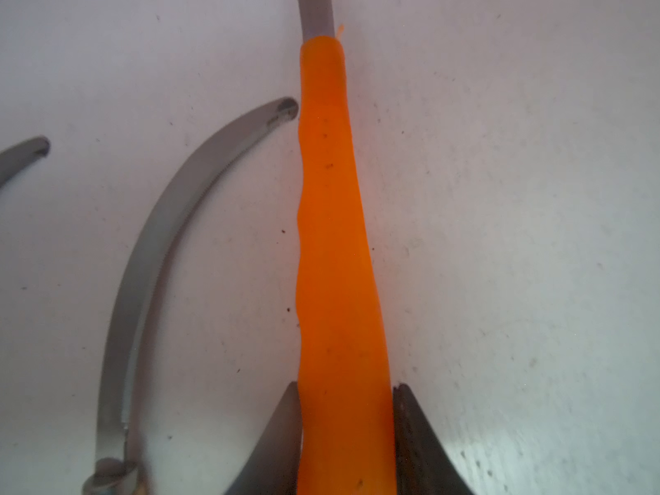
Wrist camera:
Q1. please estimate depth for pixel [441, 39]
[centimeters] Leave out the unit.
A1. 12.0

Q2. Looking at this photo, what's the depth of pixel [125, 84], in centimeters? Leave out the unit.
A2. 13.8

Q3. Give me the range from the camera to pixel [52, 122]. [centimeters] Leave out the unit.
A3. 14.2

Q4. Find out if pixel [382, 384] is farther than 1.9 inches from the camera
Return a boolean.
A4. True

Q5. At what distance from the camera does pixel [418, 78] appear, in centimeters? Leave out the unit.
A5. 12.0

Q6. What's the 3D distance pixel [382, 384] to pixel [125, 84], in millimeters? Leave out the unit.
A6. 170

